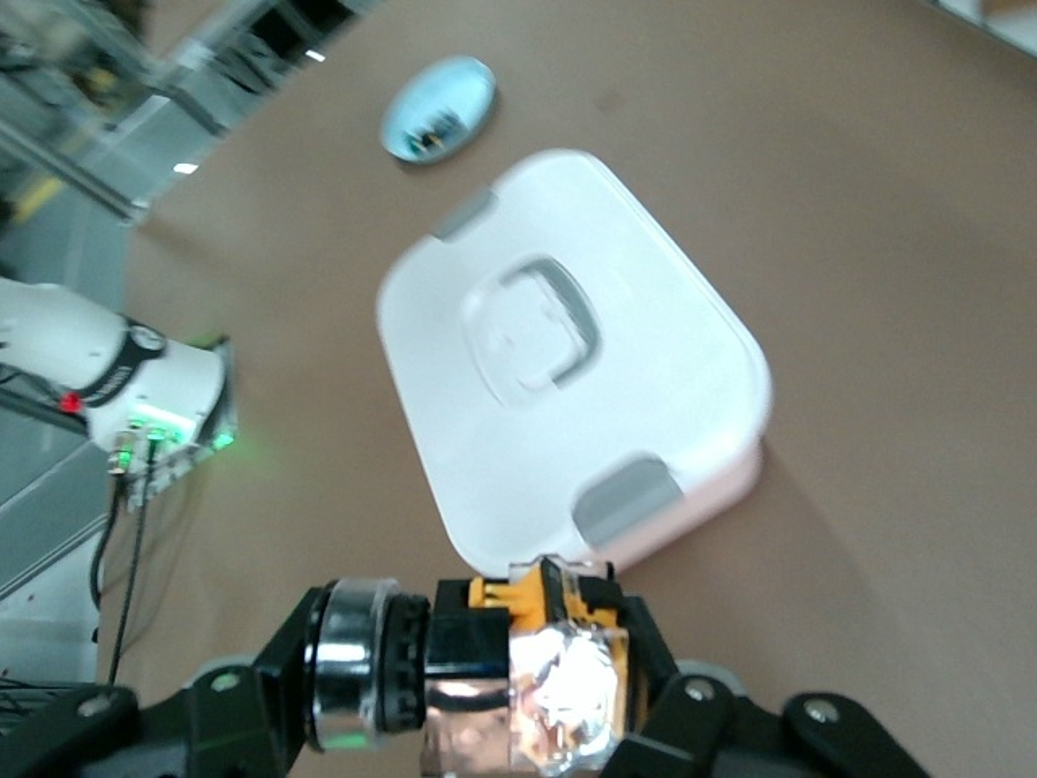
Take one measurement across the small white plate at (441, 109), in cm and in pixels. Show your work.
True span ≈ 18.1 cm
Opposite edges: (396, 155), (485, 65)
Span in the image = sqrt((485 - 396)^2 + (155 - 65)^2) = 127 px
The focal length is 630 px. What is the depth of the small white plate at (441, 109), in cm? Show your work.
Depth = focal length * true span / span in the image = 630 * 18.1 / 127 = 89.8 cm
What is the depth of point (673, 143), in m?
0.691
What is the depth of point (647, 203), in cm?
67.1
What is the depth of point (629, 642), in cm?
13.1
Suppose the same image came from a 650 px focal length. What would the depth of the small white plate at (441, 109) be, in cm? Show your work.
Depth = focal length * true span / span in the image = 650 * 18.1 / 127 = 92.6 cm
